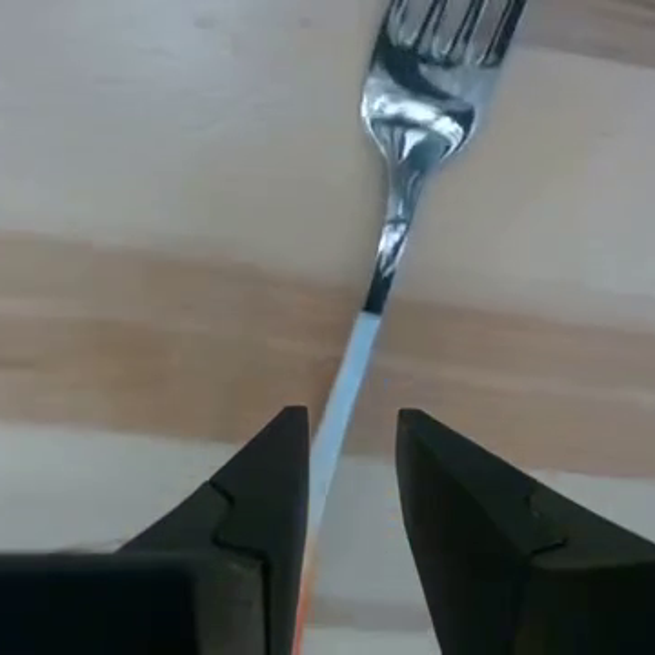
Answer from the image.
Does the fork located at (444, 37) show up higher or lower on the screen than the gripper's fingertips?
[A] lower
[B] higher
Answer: [B] higher
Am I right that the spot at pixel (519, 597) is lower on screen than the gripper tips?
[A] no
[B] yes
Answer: [B] yes
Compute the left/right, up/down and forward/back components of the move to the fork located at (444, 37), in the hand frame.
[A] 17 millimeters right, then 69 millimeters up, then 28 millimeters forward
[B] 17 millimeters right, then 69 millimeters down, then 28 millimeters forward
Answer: [A] 17 millimeters right, then 69 millimeters up, then 28 millimeters forward
